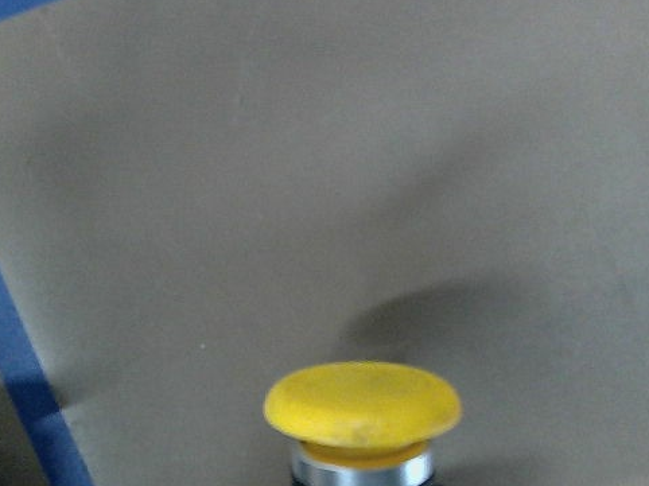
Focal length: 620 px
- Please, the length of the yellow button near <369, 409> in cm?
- 4.1 centimetres
